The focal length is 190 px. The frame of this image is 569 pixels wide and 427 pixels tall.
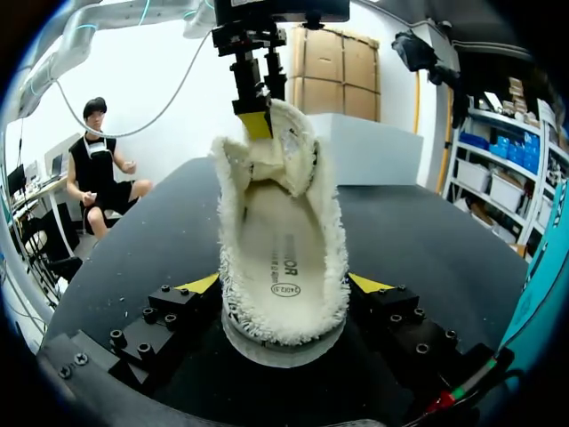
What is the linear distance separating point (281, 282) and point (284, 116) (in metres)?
0.141

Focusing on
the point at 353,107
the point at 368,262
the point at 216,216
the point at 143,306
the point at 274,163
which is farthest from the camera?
the point at 353,107

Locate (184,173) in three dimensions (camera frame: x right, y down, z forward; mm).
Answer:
(-259, -96, 428)

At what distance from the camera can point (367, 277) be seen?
143mm

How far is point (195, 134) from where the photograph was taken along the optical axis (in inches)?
51.63

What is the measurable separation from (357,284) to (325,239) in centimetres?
3.1

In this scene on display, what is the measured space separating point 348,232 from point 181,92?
5.331 feet

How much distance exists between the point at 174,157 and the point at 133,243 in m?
1.505

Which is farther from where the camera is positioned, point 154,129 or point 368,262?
point 154,129

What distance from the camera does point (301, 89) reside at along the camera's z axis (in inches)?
47.38

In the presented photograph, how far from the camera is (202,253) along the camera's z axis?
16.3cm

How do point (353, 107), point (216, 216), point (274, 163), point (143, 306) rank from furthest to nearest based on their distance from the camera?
point (353, 107) > point (216, 216) > point (274, 163) > point (143, 306)

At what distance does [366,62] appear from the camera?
1.162m

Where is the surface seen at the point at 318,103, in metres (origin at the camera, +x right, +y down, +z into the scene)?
(0.255, -0.829, 1.268)

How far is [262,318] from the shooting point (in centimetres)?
7.4

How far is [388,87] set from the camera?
1.313 m

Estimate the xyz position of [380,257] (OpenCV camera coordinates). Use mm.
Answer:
(96, 46, 168)

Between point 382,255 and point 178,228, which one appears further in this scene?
point 178,228

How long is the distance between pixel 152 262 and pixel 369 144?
410 mm

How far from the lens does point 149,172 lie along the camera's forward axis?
1356mm

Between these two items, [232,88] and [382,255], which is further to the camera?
[232,88]

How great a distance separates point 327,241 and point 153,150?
175.5cm

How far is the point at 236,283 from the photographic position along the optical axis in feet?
0.274
